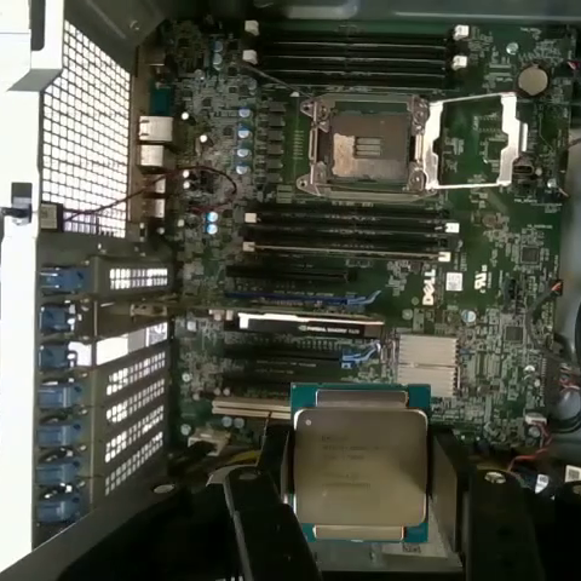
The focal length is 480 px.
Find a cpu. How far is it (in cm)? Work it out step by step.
Pixel: (362, 459)
Edge pixels: (356, 539), (357, 388)
Size in pixels = √((357 − 356)² + (539 − 388)²) = 151 px
Actual size ≈ 4.9 cm
Depth = focal length × actual size ÷ size in pixels = 480 × 4.9 ÷ 151 = 15.6 cm
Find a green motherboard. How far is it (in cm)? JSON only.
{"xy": [492, 280], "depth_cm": 35.3}
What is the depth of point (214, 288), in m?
0.365
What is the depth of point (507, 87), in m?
0.343
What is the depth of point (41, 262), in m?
0.240
